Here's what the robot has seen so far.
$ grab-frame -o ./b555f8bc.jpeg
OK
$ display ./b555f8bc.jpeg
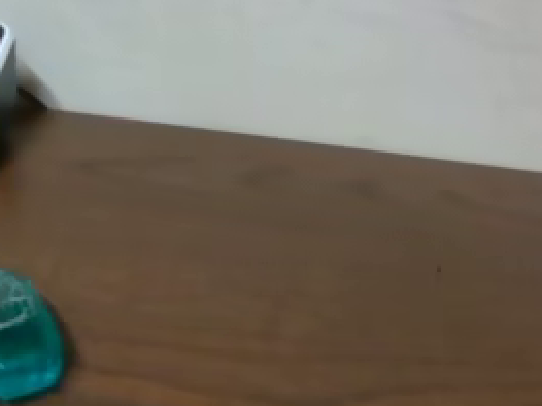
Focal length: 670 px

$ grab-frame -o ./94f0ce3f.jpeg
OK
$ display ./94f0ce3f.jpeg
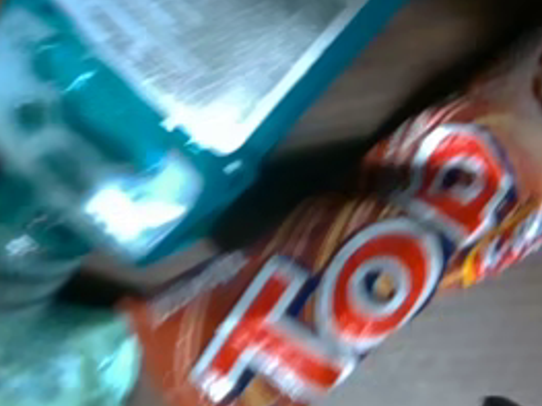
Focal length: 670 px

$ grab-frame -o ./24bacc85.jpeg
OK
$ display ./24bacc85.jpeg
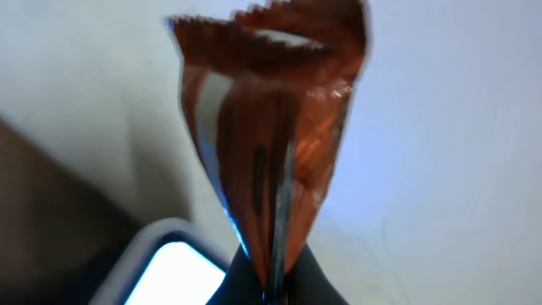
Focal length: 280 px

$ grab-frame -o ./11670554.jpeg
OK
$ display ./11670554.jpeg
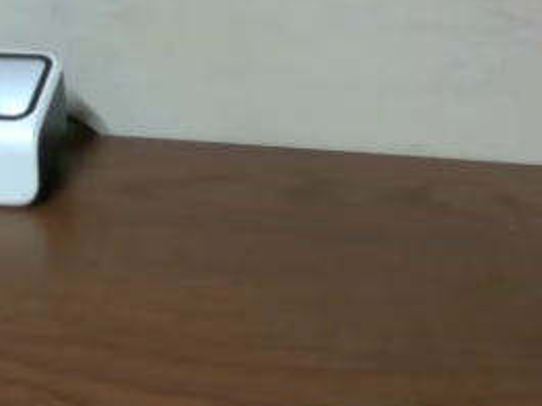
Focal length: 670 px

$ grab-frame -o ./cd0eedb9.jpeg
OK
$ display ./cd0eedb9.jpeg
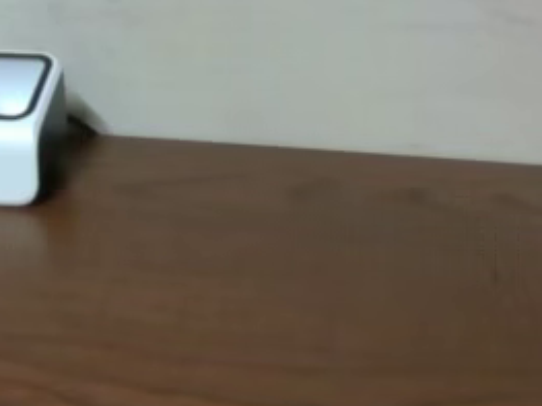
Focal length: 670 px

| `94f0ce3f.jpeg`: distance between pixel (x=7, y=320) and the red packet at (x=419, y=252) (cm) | 11.0 |
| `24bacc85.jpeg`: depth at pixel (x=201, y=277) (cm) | 16.7 |
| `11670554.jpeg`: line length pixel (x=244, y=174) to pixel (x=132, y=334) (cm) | 21.2 |
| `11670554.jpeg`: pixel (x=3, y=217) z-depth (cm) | 47.2 |
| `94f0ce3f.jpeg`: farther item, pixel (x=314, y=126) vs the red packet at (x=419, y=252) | pixel (x=314, y=126) |
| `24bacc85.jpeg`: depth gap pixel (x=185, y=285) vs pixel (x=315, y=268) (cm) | 8.8 |
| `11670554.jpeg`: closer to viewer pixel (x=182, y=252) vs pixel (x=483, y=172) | pixel (x=182, y=252) |
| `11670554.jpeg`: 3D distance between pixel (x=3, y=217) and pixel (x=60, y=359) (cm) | 16.7 |
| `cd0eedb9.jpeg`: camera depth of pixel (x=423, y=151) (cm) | 58.5 |
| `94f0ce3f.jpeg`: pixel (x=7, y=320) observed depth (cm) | 17.6 |
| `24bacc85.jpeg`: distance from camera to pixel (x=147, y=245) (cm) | 15.2 |
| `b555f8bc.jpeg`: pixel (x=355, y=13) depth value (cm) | 56.5 |
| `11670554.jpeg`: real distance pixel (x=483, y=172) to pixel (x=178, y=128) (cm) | 26.1 |
